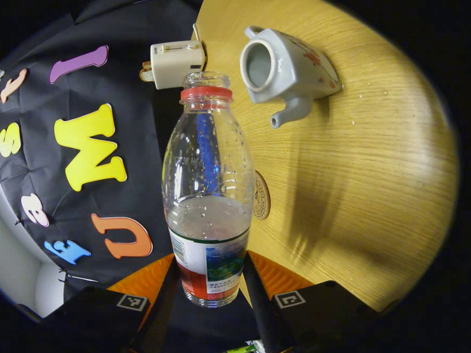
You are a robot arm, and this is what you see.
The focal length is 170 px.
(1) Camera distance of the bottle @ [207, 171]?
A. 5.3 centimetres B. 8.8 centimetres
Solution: B. 8.8 centimetres
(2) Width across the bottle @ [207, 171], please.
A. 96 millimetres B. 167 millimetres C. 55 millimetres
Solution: C. 55 millimetres
